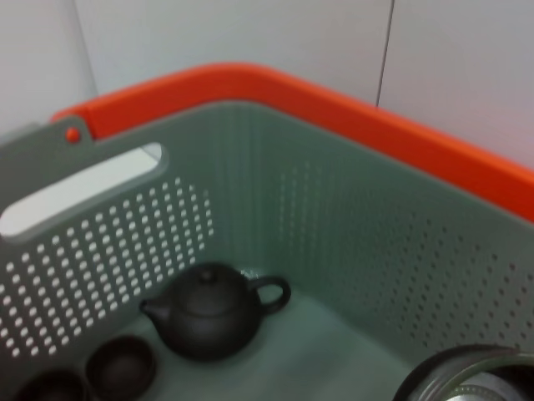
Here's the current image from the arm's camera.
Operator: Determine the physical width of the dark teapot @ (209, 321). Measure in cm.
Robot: 8.3 centimeters.
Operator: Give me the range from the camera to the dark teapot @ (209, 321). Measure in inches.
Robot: 14.4 inches.
